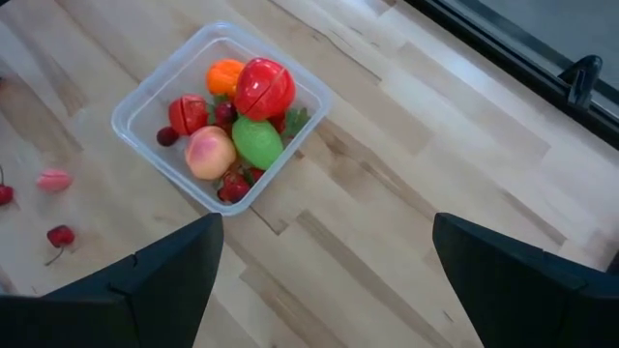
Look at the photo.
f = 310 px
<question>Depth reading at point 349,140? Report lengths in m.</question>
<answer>0.378</answer>
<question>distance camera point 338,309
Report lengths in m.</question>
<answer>0.316</answer>
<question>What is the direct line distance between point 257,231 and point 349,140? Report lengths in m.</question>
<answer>0.150</answer>
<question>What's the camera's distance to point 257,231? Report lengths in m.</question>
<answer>0.340</answer>
